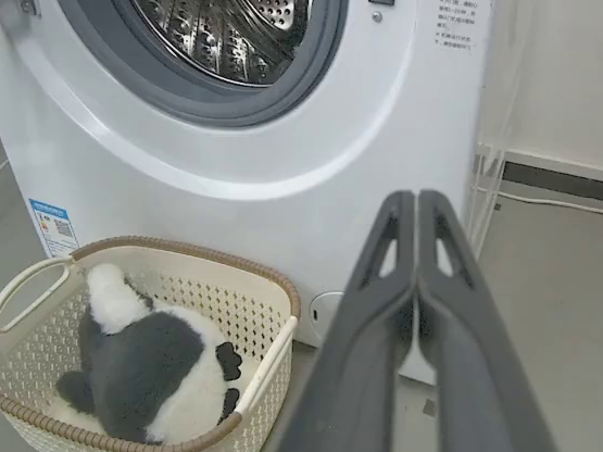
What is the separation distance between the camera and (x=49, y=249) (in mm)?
859

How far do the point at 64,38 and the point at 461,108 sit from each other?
451mm

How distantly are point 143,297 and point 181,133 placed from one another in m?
0.201

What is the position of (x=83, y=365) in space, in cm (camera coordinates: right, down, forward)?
(-24.9, 16.0, 69.1)

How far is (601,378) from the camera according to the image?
0.664 meters

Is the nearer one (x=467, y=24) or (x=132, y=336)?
(x=467, y=24)

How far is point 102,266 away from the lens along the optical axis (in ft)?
2.222

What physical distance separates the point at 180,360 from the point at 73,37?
36.7 cm

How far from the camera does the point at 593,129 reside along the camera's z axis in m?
0.876

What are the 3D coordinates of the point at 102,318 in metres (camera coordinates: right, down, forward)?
(-0.214, 0.099, 0.644)

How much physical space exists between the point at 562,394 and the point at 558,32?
576 mm

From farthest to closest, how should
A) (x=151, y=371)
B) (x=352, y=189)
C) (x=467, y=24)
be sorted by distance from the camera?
(x=151, y=371) > (x=352, y=189) > (x=467, y=24)

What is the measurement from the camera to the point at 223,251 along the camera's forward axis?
676 millimetres

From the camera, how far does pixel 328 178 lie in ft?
1.746

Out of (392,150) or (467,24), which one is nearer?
(467,24)

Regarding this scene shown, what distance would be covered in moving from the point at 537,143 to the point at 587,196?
14.2cm

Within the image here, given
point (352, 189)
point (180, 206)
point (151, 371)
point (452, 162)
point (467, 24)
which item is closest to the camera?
point (467, 24)

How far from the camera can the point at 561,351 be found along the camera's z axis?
703 mm

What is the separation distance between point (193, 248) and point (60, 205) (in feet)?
0.718

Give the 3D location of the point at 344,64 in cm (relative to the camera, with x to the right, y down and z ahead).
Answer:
(3.8, -14.6, 47.1)

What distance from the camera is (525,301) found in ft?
2.556

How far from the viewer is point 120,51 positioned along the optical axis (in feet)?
1.992
